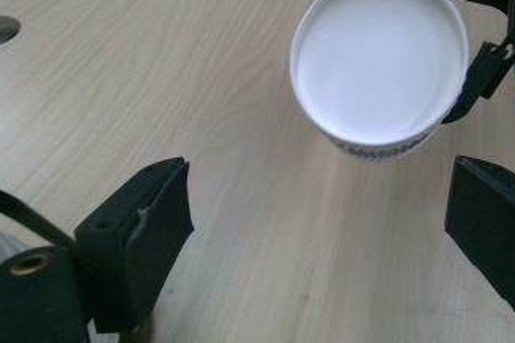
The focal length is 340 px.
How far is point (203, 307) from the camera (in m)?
0.21
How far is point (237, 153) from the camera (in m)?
0.28
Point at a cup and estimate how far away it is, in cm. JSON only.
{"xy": [378, 52], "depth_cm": 11.6}
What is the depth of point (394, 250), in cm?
24.1
